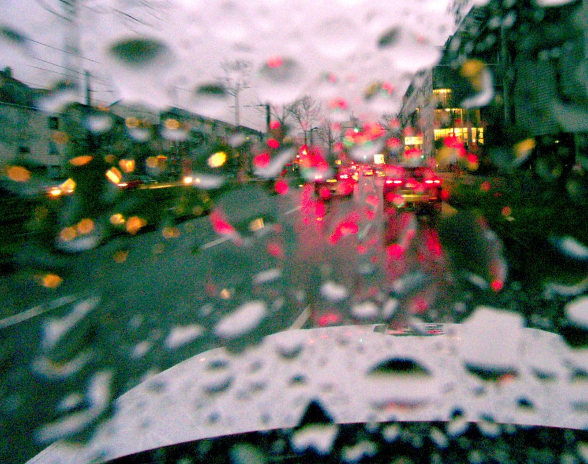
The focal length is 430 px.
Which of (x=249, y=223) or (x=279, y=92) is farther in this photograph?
(x=279, y=92)

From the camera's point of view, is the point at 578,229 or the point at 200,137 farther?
the point at 200,137

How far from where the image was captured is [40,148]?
59.0m

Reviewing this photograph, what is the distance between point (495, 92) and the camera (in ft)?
219

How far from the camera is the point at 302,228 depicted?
37.2 ft

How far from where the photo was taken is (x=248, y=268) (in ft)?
23.6

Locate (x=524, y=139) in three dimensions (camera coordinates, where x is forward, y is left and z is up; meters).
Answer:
(39.59, -23.68, 9.18)

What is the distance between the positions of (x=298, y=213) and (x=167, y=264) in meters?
7.52

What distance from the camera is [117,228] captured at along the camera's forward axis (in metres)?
11.6

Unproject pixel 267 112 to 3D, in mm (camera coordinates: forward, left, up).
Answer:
(29394, 1711, 7996)

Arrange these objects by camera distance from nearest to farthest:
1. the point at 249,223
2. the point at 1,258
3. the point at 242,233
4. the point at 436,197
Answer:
1. the point at 1,258
2. the point at 242,233
3. the point at 436,197
4. the point at 249,223

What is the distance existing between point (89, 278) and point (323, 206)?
48.6 ft

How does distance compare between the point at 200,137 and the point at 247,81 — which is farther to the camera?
the point at 200,137

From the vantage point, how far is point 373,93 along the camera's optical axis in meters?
44.0

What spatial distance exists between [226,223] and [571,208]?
963 centimetres

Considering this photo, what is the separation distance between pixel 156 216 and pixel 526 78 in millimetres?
35399

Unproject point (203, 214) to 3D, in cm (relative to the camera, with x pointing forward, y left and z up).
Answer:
(1556, 282, 67)

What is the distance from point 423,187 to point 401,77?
3490cm

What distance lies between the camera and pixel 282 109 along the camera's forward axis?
3636cm

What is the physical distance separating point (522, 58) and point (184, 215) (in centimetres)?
1095

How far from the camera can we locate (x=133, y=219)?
13884mm

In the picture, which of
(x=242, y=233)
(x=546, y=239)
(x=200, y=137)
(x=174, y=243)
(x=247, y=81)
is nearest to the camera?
(x=546, y=239)

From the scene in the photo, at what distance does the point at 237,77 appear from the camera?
943 inches
